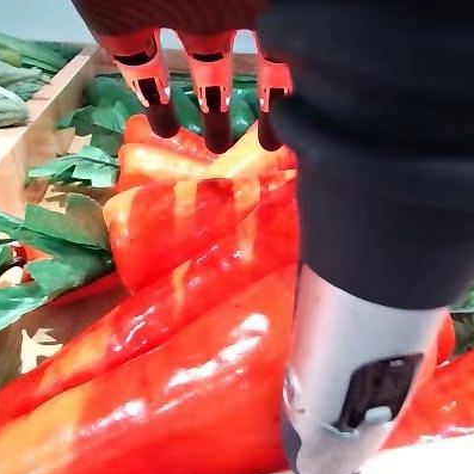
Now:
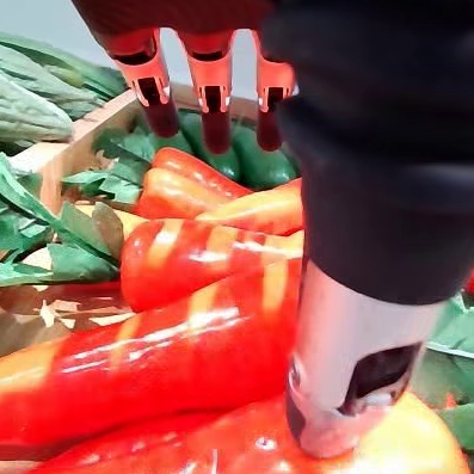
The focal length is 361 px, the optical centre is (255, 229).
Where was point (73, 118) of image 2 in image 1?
[23, 99]
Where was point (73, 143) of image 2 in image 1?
[31, 125]
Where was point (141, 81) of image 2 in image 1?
on the gripper
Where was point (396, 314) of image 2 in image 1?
on the gripper
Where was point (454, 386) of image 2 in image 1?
hidden
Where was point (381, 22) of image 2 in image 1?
on the gripper
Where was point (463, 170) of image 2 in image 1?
on the gripper
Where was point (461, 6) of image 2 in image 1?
on the gripper
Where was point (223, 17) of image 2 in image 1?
on the gripper
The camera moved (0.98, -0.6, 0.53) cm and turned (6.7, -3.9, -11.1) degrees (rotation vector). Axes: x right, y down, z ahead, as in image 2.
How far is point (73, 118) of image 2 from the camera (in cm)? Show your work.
Match in image 1: (23, 99)
Lens distortion: small
Without the rotation = (23, 99) rotated by (-6.7, 3.9, 11.1) degrees = (87, 112)
Disparity in x = 87 - 73 = 14 px
Pixels from centre = 87 - 255 = -168 px
Depth = (focal length · move right - pixels from centre · move ahead) / disparity = (361 · 0.98 - (-168) · 0.53) / 14 = (353.78 - (-89.04)) / 14 = 442.82 / 14 = 31.6 cm
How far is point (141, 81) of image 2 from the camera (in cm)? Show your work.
Match in image 1: it moves with the camera, so can't triangulate
Depth by eye ≈ 14.3 cm
